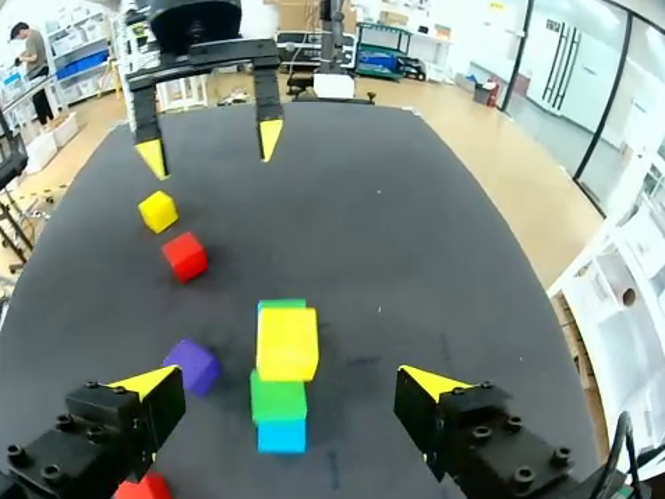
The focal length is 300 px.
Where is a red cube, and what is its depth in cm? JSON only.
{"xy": [184, 252], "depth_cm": 25.7}
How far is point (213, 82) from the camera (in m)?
2.864
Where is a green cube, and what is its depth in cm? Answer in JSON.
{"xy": [278, 402], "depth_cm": 15.4}
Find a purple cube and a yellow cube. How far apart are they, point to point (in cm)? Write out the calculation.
Purple cube: pixel (200, 367), depth ~ 19.3 cm
Yellow cube: pixel (286, 332), depth ~ 14.9 cm
Difference in the image plane ~ 7.4 cm
Depth difference = 19.3 - 14.9 = 4.4 cm
Straight-line distance = sqrt(difference in the image plane**2 + depth difference**2) = sqrt(7.4**2 + 4.4**2) = 8.6 cm
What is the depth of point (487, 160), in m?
2.017
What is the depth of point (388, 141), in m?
0.459
